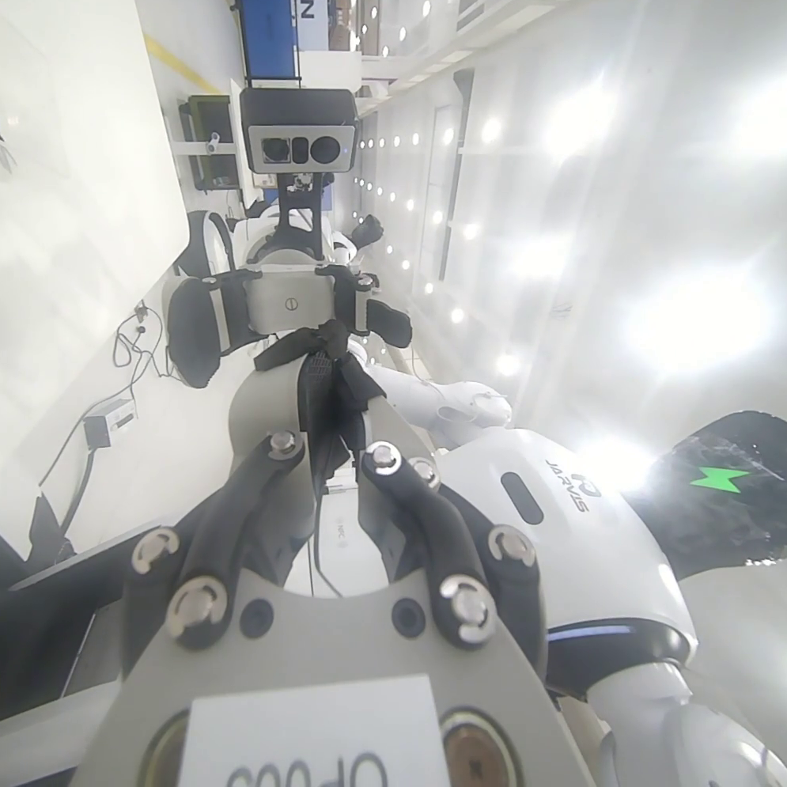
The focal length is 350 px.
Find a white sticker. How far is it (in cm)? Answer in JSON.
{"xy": [373, 733], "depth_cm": 4.7}
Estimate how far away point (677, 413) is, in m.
3.39
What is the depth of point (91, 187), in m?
0.41
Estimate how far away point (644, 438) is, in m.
3.66
